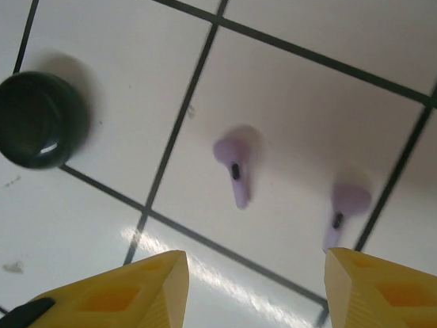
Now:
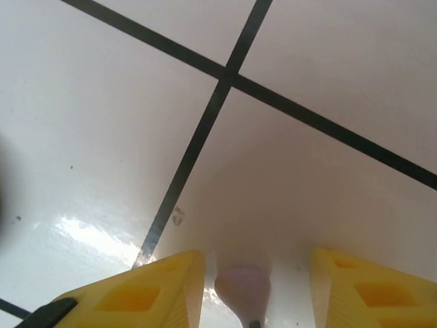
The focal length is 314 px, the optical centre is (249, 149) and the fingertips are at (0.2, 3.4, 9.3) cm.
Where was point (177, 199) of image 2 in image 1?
[189, 101]
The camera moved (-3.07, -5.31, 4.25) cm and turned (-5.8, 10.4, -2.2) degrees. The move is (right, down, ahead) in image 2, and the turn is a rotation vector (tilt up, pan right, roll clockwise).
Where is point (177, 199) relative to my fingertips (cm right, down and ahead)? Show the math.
In image 1: (189, 101)
Lens distortion: small
Without the rotation = (189, 101) rotated by (5.8, -10.4, 2.2) degrees = (128, 61)
Shift in y = 61 - 199 = -138 px
Pixels from centre = 61 - 149 = -88 px
Depth = (focal length * move down - pixels from centre * move ahead) / shift = (314 * (-5.31) - (-88) * 4.25) / (-138) = (-1667.34 - (-374)) / (-138) = -1293.34 / (-138) = 9.4 cm
Right of the camera = (x - centre x) * depth / focal length = (177 - 249) * 9.4 / 314 = -2.2 cm
Down from the camera = (y - centre y) * depth / focal length = (199 - 149) * 9.4 / 314 = 1.5 cm
Offset = (right, down, depth) - fingertips = (-2.2, 1.5, 9.4) - (0.2, 3.4, 9.3) = (-2.4, -1.9, 0.1) cm
Between the fingers? maybe
